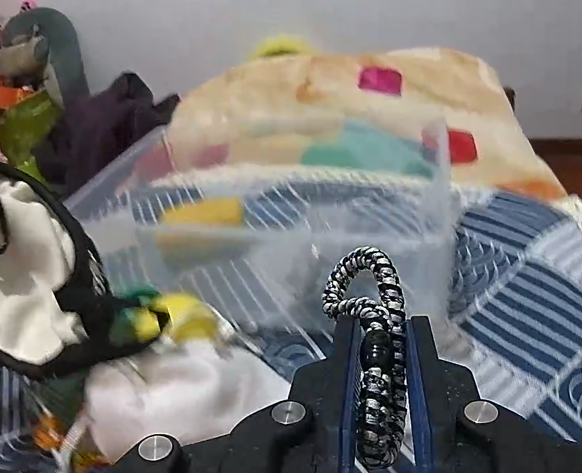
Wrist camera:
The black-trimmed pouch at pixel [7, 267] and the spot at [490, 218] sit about 12.2 inches from each other.
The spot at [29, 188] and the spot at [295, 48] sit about 59.4 inches from each other.
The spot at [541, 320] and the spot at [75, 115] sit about 40.7 inches from each other.
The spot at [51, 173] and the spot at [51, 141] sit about 3.3 inches from each other.
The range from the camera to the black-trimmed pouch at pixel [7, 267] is 6.3 inches.
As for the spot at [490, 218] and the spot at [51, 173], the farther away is the spot at [51, 173].
